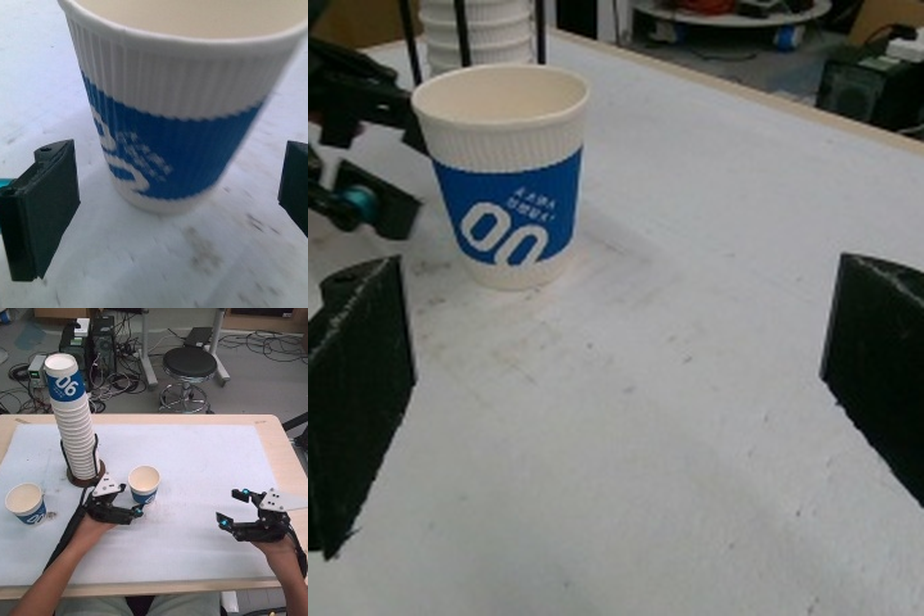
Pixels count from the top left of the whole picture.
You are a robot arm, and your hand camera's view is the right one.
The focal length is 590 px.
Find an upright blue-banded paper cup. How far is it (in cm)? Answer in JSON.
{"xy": [506, 174], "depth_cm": 25.2}
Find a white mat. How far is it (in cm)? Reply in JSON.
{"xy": [703, 446], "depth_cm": 22.4}
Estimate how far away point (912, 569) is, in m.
0.187
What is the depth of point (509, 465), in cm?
21.9
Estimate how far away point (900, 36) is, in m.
1.538
